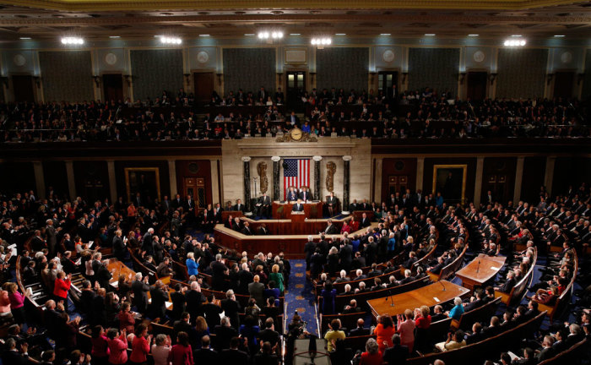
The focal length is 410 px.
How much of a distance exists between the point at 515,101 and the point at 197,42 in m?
17.0

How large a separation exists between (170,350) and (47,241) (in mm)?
8331

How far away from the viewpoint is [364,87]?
73.4ft

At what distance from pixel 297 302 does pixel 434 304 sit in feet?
12.2

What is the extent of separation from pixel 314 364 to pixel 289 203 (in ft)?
37.9

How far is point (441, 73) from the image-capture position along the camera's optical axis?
22219 millimetres

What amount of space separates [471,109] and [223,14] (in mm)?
12786

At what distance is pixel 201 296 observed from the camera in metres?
8.29

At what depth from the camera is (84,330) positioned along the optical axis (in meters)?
7.97

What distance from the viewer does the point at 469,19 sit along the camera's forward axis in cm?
1616

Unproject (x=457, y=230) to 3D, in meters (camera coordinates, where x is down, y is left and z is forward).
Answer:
(1.56, -5.27, 13.47)

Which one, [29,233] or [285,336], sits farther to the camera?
[29,233]

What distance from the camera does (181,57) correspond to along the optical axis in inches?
867

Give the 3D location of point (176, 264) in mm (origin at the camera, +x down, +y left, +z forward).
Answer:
(2331, 3418, 11812)

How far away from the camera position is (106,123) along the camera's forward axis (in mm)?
19703

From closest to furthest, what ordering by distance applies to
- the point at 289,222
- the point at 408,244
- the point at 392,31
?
the point at 408,244 → the point at 289,222 → the point at 392,31

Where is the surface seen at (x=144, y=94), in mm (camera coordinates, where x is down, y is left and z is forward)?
(-4801, 8201, 22469)

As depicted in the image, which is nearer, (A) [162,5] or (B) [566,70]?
(A) [162,5]

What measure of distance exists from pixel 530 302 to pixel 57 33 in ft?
69.2

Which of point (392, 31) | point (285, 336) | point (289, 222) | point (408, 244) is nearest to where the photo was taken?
point (285, 336)

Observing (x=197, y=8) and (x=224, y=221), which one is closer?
(x=197, y=8)

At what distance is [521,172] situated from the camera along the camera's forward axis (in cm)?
1889

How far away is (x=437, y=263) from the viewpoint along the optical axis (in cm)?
1142
